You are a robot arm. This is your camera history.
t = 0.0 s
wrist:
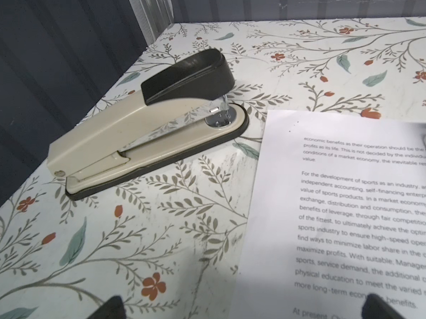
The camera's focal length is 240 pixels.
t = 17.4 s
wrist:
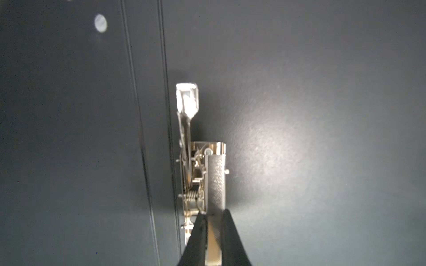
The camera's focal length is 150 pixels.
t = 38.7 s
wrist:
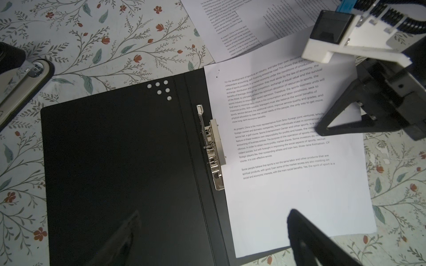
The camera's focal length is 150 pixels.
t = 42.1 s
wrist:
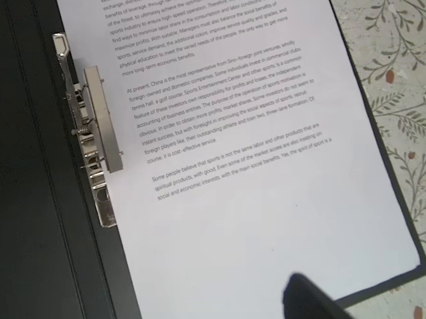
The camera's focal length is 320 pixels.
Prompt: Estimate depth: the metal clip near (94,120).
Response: 21.3 cm

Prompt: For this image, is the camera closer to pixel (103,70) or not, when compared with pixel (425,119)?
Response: yep

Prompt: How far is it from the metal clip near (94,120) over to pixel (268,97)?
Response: 13.6 cm

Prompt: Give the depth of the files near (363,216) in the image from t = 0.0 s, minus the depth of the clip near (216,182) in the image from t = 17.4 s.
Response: 5.6 cm

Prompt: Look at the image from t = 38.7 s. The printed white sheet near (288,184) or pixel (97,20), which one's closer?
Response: the printed white sheet near (288,184)

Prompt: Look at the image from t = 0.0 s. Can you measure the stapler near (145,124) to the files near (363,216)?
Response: 15.9 cm

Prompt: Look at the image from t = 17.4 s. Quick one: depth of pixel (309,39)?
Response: 9.2 cm

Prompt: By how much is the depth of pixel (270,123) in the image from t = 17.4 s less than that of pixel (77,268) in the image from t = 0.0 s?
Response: 6.2 cm

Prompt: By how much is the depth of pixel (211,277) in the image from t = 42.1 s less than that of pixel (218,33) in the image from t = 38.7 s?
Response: 4.2 cm

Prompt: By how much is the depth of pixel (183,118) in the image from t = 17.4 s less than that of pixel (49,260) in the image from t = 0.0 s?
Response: 8.5 cm

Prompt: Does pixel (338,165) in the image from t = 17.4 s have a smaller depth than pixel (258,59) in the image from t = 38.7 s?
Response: yep

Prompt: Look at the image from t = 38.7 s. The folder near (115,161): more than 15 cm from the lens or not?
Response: yep

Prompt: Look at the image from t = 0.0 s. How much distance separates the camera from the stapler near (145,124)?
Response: 18.4 cm

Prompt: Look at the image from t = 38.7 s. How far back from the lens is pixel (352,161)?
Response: 25.0 cm

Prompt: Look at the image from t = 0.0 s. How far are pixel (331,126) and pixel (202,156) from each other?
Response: 11.0 cm

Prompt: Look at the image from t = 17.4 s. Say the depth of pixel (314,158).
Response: 10.8 cm

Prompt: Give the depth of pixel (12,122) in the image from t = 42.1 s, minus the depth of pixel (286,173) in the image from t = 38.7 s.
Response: -4.3 cm

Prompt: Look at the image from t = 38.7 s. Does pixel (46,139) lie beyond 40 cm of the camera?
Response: nope

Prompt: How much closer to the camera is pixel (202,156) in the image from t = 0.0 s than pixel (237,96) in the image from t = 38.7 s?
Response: 6.6 cm

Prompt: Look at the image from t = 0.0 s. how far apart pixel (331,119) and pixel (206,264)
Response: 14.9 cm

